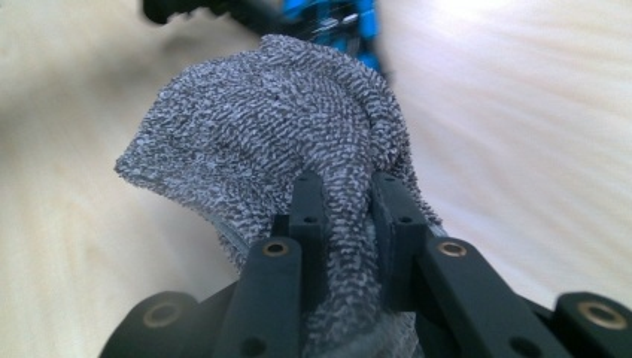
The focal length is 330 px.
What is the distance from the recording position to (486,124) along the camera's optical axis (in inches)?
6.83

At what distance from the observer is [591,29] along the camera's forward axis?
189 mm

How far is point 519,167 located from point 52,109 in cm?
34.8

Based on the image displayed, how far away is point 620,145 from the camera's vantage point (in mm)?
153

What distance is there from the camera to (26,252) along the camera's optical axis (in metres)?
0.202

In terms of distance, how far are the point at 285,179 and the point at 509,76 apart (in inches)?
6.28

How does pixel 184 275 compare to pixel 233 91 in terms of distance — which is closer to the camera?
pixel 233 91

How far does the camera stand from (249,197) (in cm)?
9.7

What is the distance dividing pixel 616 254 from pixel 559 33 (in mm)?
134

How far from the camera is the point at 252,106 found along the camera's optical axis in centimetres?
11.1

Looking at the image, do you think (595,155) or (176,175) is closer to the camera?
(176,175)

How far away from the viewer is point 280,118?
106 mm

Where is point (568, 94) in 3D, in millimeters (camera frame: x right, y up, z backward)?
(135, 45, -171)

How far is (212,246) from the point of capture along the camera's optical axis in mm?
174

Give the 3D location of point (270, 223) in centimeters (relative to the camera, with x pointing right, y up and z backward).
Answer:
(-1.3, -1.3, -9.3)

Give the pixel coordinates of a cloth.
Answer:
(276, 157)

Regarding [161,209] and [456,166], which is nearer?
[456,166]
